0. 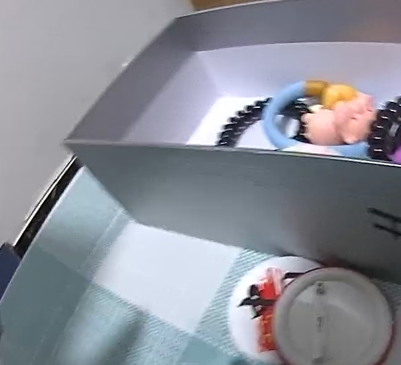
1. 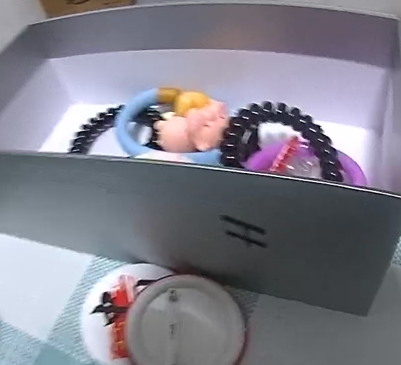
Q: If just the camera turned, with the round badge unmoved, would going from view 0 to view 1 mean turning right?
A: yes
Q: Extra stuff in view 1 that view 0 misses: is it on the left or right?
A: right
